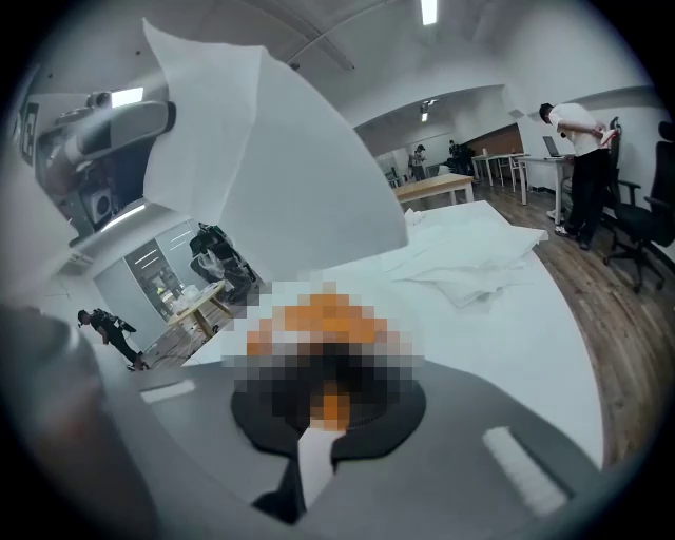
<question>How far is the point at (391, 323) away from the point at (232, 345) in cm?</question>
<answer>29.3</answer>
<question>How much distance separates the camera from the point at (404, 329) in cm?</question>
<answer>16.5</answer>
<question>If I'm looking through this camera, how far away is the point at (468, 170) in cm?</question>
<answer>257.6</answer>
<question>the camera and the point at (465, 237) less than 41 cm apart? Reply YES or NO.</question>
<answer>YES</answer>
